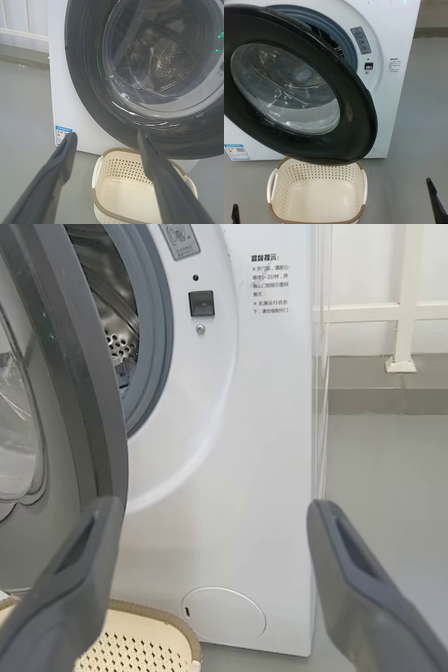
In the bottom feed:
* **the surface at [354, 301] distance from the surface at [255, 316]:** 0.837 m
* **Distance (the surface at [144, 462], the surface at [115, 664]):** 0.256 m
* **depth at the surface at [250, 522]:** 0.488 m
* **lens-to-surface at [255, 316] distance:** 0.384 m
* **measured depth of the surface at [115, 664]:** 0.561 m
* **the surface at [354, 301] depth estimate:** 1.132 m
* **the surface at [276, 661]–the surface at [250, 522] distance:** 0.213 m
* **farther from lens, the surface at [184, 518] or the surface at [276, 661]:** the surface at [276, 661]
